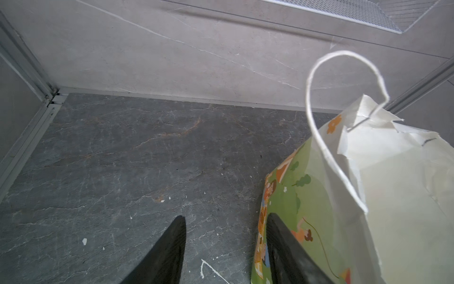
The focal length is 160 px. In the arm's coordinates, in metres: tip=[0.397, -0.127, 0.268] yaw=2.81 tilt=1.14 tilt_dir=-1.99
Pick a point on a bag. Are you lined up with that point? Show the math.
Bag: pixel (360, 192)
Where the gripper would land, going straight down: (199, 254)
Error right in the image ~ 0.106 m
Error up in the image ~ 0.023 m
Image right, in the arm's axes = (cos(yaw), sin(yaw)) = (cos(2.81), sin(2.81)) = (-0.946, 0.326)
Image up, in the arm's axes = (-sin(yaw), cos(yaw)) = (-0.326, -0.946)
Move = error right * image right + error up * image up = 0.106 * (-0.946, 0.326) + 0.023 * (-0.326, -0.946) = (-0.108, 0.013) m
Target = tip + move = (0.397, -0.127) + (-0.108, 0.013) = (0.289, -0.114) m
Distance to move = sqrt((-0.108)**2 + 0.013**2) = 0.109 m
Lined up (within 0.02 m)? 0.109 >= 0.02, so no
